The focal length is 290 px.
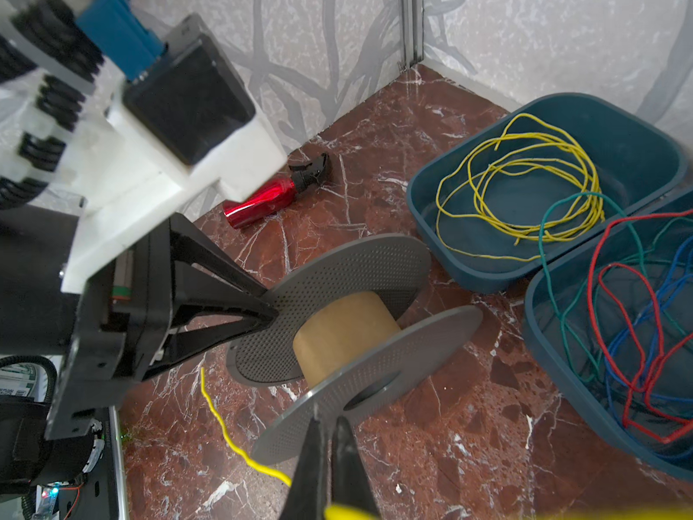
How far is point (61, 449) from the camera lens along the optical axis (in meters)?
0.31

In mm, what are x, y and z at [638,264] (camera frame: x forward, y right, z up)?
(325, 298, -5)

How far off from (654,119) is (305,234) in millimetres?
442

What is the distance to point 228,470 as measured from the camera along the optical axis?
1.062 feet

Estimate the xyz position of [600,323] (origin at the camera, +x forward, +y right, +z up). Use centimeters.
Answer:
(30.8, 24.9, -5.9)

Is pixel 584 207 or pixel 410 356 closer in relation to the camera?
pixel 410 356

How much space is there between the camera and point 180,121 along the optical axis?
86 mm

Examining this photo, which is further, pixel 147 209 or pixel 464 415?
pixel 464 415

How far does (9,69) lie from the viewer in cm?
7.3

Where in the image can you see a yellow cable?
(243, 454)

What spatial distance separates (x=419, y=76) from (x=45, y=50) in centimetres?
58.9

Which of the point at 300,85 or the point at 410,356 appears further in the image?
the point at 300,85

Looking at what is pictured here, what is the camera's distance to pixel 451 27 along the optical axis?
51.8 cm

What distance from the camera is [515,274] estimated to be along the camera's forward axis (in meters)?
0.29

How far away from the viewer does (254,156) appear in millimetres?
101

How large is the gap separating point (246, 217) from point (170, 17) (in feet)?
0.88

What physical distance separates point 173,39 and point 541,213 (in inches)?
16.09

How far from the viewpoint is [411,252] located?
0.773ft
